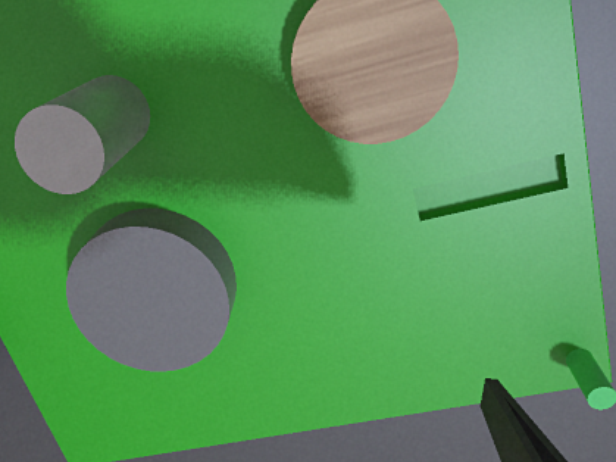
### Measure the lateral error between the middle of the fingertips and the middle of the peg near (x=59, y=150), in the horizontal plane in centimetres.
5.9 cm

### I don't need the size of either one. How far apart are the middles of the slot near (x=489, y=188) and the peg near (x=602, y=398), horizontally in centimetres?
7.1 cm

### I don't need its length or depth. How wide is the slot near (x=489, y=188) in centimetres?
1.1 cm

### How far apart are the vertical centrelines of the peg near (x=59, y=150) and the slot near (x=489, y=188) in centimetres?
11.7 cm

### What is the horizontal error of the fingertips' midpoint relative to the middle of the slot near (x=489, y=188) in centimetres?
6.9 cm

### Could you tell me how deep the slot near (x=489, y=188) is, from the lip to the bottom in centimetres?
0.5 cm

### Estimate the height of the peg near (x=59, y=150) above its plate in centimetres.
4.1 cm

